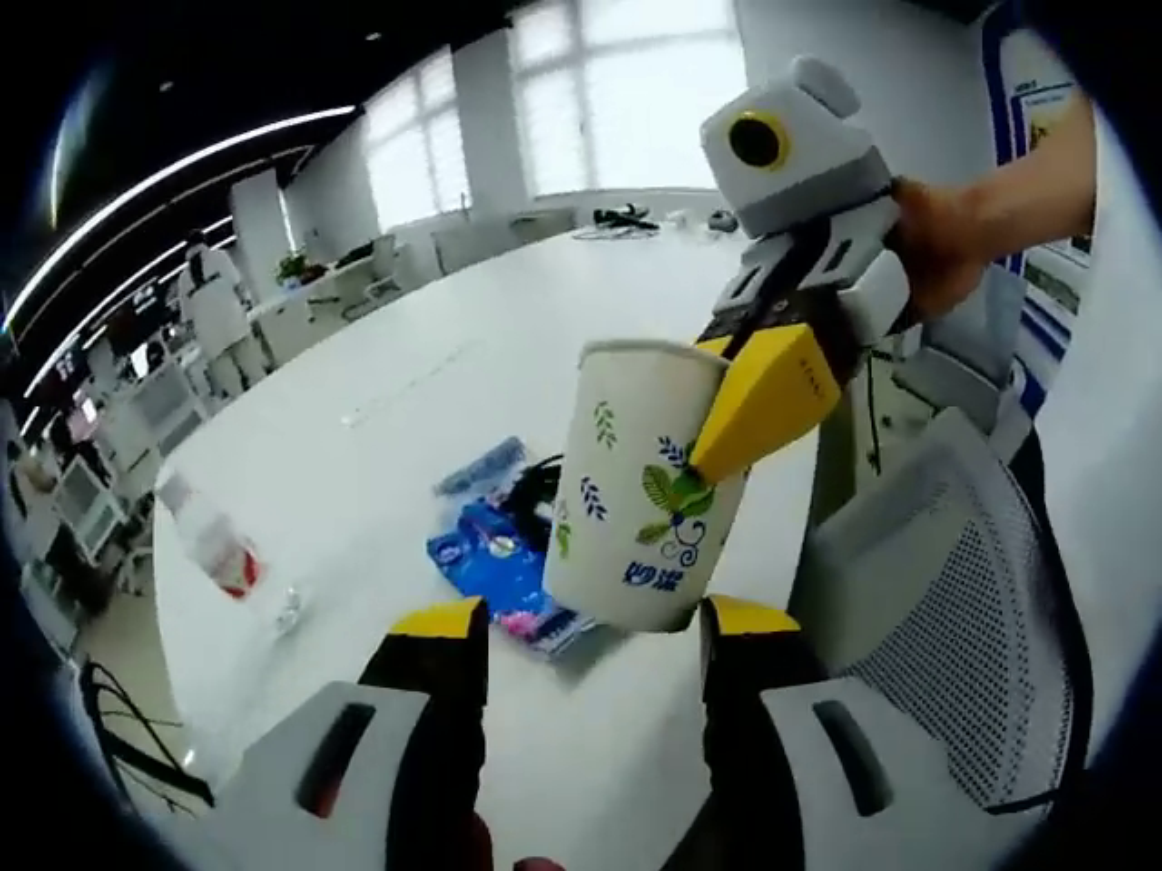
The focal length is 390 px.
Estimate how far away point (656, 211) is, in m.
2.251
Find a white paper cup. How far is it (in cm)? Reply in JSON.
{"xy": [640, 530], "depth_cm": 10.1}
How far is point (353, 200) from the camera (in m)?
3.521
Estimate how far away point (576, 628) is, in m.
0.220
